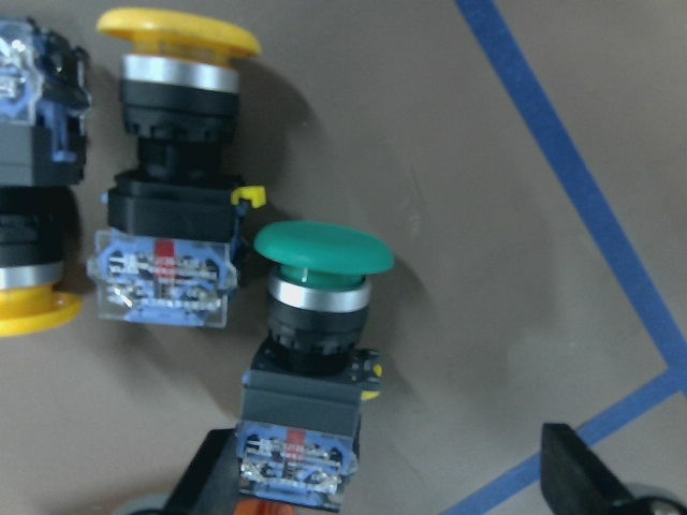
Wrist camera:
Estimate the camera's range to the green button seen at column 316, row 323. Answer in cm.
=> ~13 centimeters
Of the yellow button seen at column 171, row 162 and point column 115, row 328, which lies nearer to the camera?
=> the yellow button seen at column 171, row 162
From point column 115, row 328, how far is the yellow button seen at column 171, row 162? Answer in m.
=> ~0.07 meters
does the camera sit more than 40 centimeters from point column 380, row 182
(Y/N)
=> N
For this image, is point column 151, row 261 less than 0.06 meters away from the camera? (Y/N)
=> N
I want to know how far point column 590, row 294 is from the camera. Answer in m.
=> ~0.17 meters
